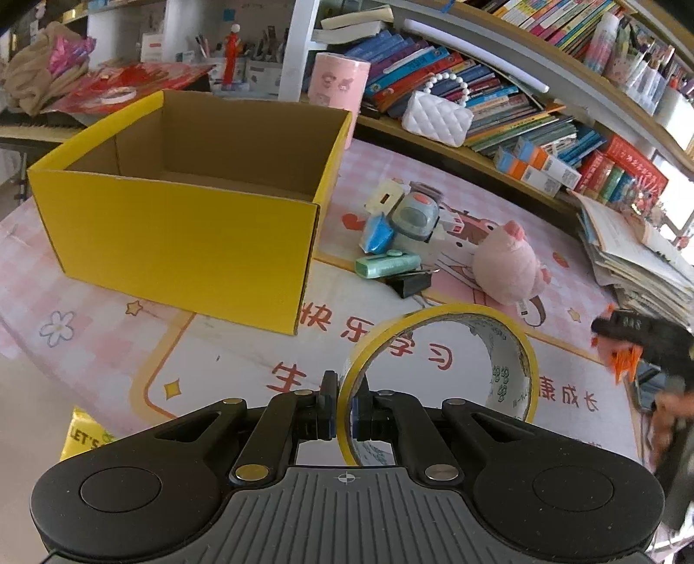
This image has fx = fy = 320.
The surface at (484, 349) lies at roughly 28.5cm from the camera.
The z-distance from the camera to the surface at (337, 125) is 32.2cm.
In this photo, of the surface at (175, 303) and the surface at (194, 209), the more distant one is the surface at (175, 303).
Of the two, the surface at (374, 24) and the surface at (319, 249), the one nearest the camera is the surface at (319, 249).
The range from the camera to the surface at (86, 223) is 18.0cm.
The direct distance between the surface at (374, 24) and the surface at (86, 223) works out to 58.2cm.
